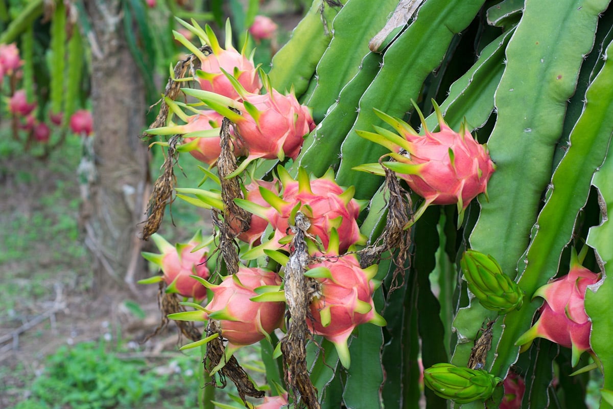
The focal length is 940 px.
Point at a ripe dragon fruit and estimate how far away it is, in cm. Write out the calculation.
Pixel: (434, 162)
Opposite edges: (356, 131), (487, 185)
Apparent size = √((487 − 356)² + (185 − 131)²) = 142 px
Actual size ≈ 16.3 cm
Depth = focal length × actual size ÷ apparent size = 940 × 16.3 ÷ 142 = 107.9 cm
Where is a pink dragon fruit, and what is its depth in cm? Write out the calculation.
Pixel: (341, 298)
Opposite edges: (334, 230), (343, 365)
Apparent size = √((343 − 334)² + (365 − 230)²) = 135 px
Actual size ≈ 15.1 cm
Depth = focal length × actual size ÷ apparent size = 940 × 15.1 ÷ 135 = 105.1 cm
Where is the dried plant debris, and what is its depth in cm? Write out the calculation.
Pixel: (229, 195)
Opposite edges: (226, 117), (232, 273)
Apparent size = √((232 − 226)² + (273 − 117)²) = 156 px
Actual size ≈ 19.1 cm
Depth = focal length × actual size ÷ apparent size = 940 × 19.1 ÷ 156 = 115.1 cm
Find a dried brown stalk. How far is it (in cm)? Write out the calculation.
Pixel: (393, 230)
Opposite edges: (390, 289), (395, 174)
Apparent size = √((395 − 390)² + (289 − 174)²) = 115 px
Actual size ≈ 13.5 cm
Depth = focal length × actual size ÷ apparent size = 940 × 13.5 ÷ 115 = 110.3 cm
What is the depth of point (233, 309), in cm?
108.1
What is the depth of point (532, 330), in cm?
107.0
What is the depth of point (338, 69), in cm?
131.5
